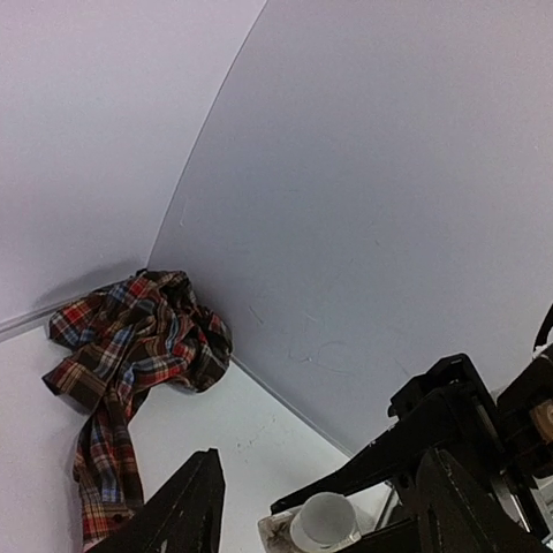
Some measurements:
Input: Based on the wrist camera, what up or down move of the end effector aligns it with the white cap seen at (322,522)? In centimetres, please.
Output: down by 3.9 cm
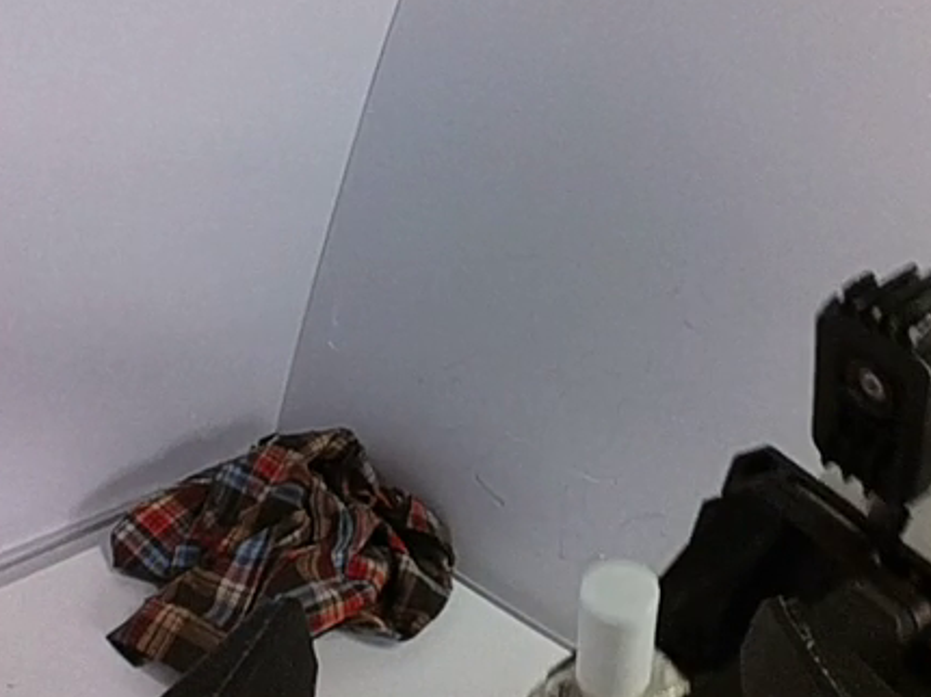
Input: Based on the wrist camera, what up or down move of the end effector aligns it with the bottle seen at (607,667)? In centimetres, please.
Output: down by 4.5 cm
